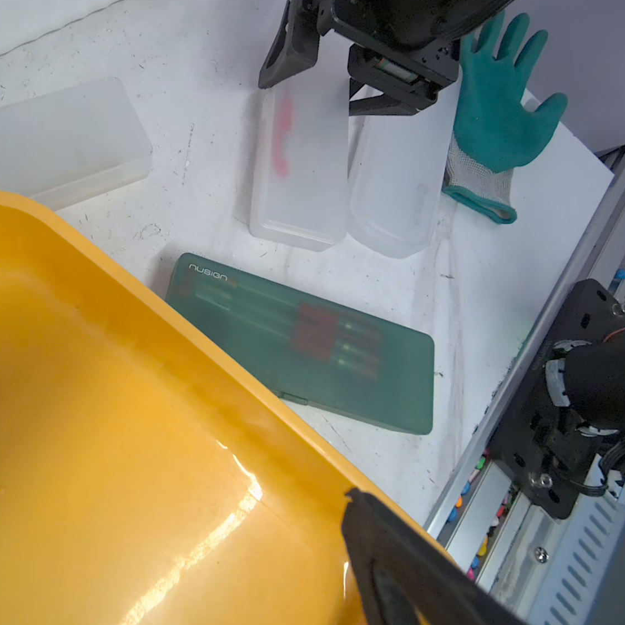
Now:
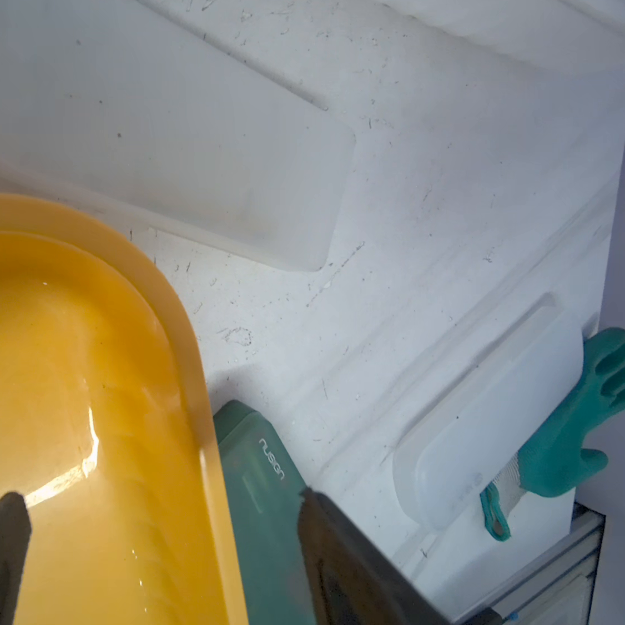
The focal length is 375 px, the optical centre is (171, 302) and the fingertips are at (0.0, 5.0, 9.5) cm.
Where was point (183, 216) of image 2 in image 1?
[51, 186]
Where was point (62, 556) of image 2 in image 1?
[137, 418]
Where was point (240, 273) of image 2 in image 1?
[121, 198]
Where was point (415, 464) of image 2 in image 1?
[356, 218]
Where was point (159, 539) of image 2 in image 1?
[176, 373]
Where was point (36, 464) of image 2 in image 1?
[65, 363]
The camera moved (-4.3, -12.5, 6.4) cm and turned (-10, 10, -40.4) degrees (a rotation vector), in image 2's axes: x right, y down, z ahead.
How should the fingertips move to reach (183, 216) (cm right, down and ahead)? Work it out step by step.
In image 1: (51, 186)
Lens distortion: small
Corrected for the turn = (51, 186) rotated by (10, -10, 40.4) degrees = (112, 22)
Parallax in y = 22 - 216 = -194 px
Pixels from centre = 22 - 302 = -280 px
Depth = (focal length * move down - pixels from centre * move ahead) / parallax = (375 * (-12.5) - (-280) * 6.4) / (-194) = (-4687.5 - (-1792)) / (-194) = -2895.5 / (-194) = 14.9 cm
Right of the camera ≈ 0.5 cm
Down from the camera ≈ -3.2 cm
Offset = (right, down, depth) - fingertips = (0.5, -3.2, 14.9) - (0.0, 5.0, 9.5) = (0.5, -8.2, 5.4) cm
Between the fingers? no
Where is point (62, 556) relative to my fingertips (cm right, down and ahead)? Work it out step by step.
In image 1: (137, 418)
Lens distortion: small
Corrected for the turn = (137, 418) rotated by (10, -10, 40.4) degrees = (29, 286)
Parallax in y = 286 - 556 = -270 px
Pixels from centre = 286 - 302 = -16 px
Depth = (focal length * move down - pixels from centre * move ahead) / parallax = (375 * (-12.5) - (-16) * 6.4) / (-270) = (-4687.5 - (-102.4)) / (-270) = -4585.1 / (-270) = 17.0 cm
Right of the camera ≈ -4.9 cm
Down from the camera ≈ 10.8 cm
Offset = (right, down, depth) - fingertips = (-4.9, 10.8, 17.0) - (0.0, 5.0, 9.5) = (-4.9, 5.8, 7.5) cm
Between the fingers? no
